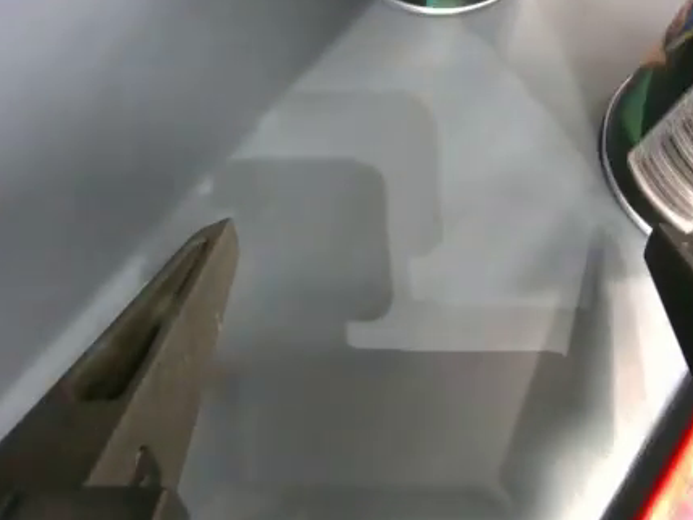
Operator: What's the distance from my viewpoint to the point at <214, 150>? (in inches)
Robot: Depth: 6.4 inches.
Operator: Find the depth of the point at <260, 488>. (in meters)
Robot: The camera is 0.132 meters from the point at <260, 488>.
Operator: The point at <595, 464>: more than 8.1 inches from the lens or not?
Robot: No
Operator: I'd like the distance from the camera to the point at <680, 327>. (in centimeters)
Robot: That's 10.5 centimeters.
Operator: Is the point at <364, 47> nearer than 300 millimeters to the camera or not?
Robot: Yes
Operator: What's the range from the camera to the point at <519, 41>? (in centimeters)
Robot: Depth: 16.2 centimeters.
